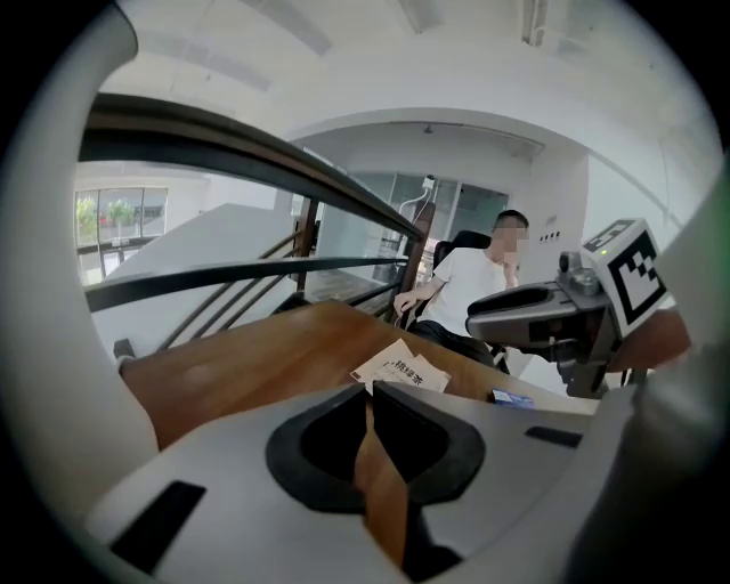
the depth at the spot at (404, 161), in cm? approx. 290.2 cm
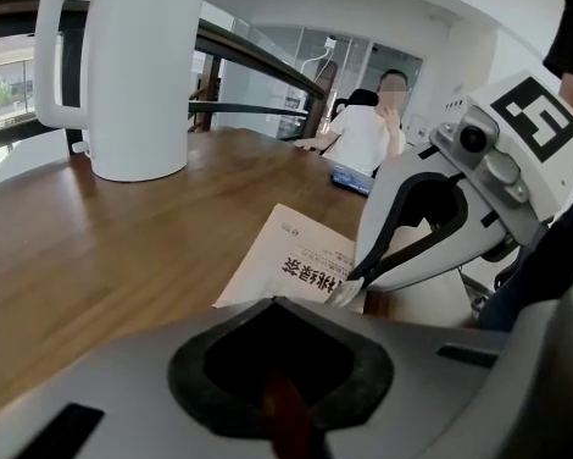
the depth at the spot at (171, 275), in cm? approx. 10.9 cm
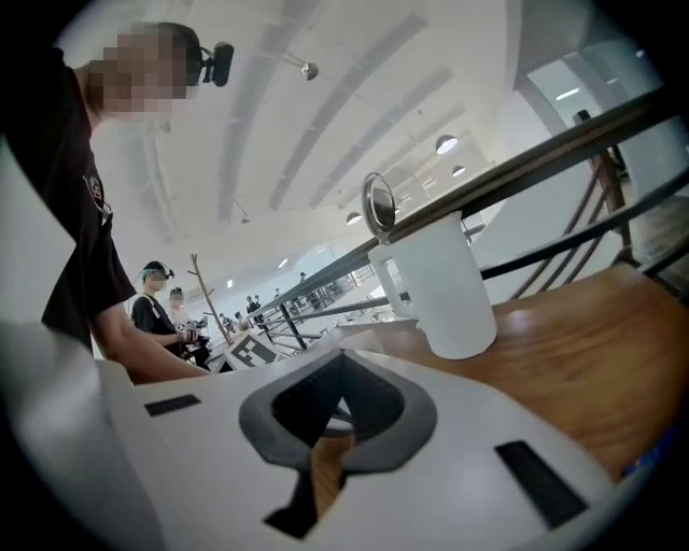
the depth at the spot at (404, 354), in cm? approx. 32.5 cm
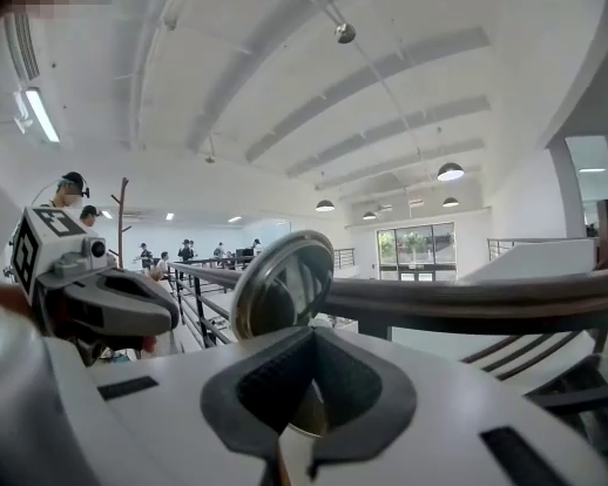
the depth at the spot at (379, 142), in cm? approx. 390.8 cm
